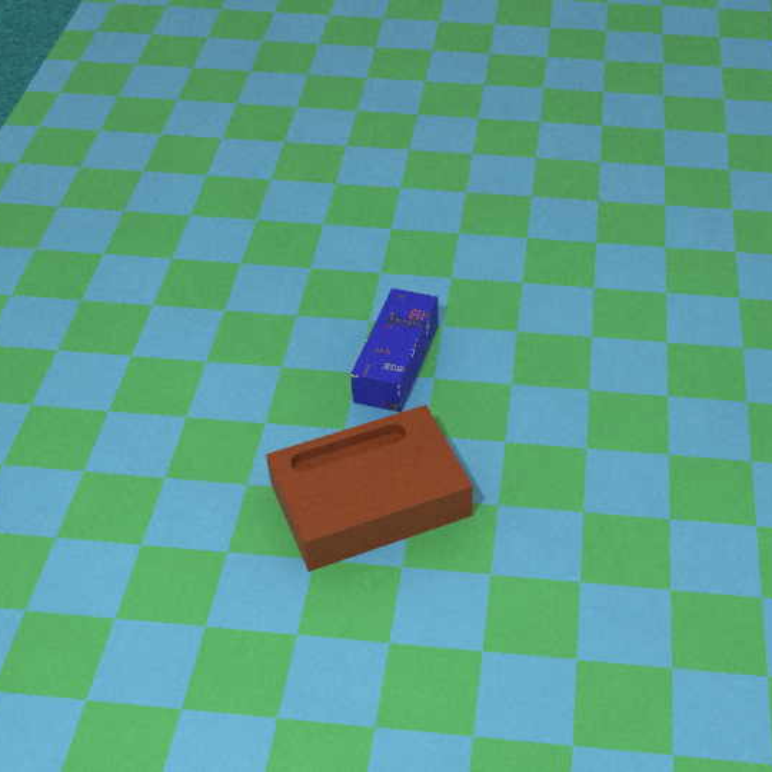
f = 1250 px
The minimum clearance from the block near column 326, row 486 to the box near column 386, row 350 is 0.8 inches.
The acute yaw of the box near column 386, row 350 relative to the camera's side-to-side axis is 72 degrees.
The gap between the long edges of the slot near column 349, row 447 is 0.5 inches.
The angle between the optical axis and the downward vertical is 45 degrees.
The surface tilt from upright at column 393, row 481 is 90 degrees.
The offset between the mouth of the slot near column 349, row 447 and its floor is 0.3 inches.
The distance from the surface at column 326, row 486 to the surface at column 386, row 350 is 3.9 inches.
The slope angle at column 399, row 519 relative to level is 89 degrees.
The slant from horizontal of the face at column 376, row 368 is 0 degrees.
